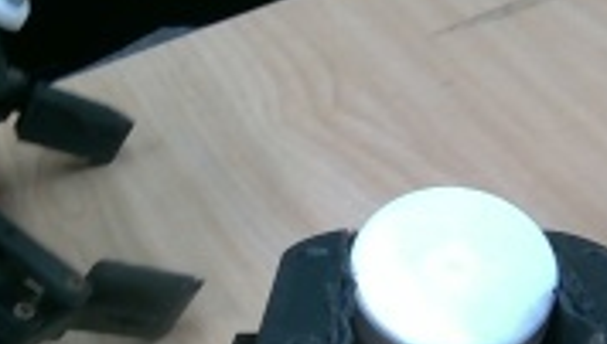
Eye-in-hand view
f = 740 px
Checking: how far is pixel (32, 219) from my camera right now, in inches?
That's 12.0 inches.
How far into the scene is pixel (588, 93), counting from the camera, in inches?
Somewhere near 12.6 inches.
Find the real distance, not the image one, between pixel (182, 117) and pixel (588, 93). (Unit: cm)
Straight line: 18.0 centimeters.
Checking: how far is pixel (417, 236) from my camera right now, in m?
Approximately 0.094 meters.
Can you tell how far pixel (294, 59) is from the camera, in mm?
Approximately 361 millimeters.
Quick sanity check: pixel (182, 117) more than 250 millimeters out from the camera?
yes
